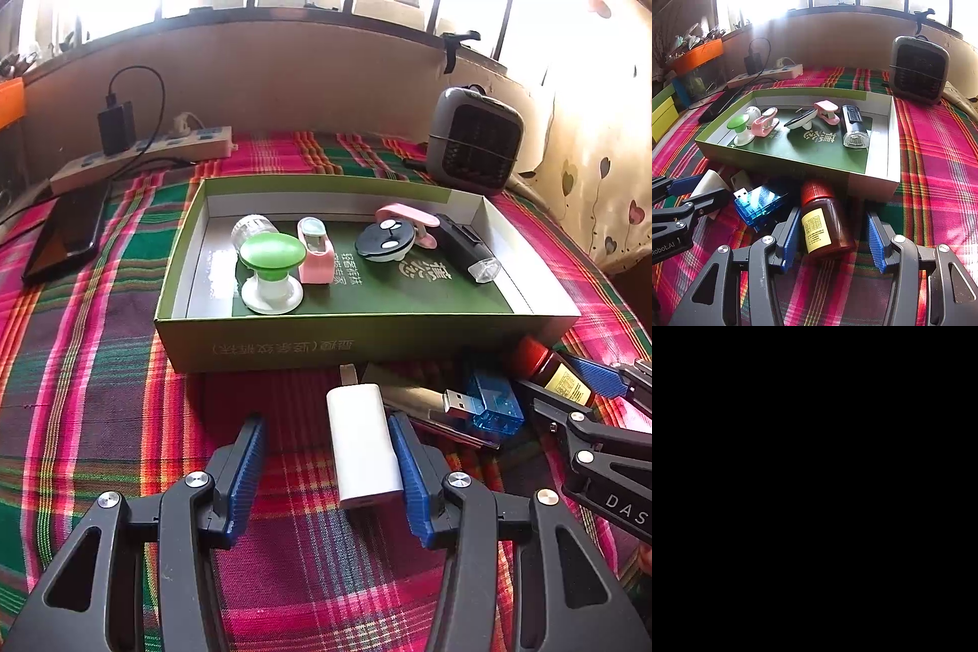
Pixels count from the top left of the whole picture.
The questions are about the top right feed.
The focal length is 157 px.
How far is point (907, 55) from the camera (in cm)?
20.1
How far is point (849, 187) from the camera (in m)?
0.124
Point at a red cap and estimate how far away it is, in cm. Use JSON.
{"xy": [817, 192], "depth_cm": 10.9}
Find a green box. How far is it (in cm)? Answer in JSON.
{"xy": [873, 182], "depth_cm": 11.1}
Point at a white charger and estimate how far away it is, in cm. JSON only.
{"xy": [708, 181], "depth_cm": 11.3}
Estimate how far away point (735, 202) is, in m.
0.104
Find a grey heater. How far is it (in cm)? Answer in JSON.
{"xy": [919, 68], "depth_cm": 20.9}
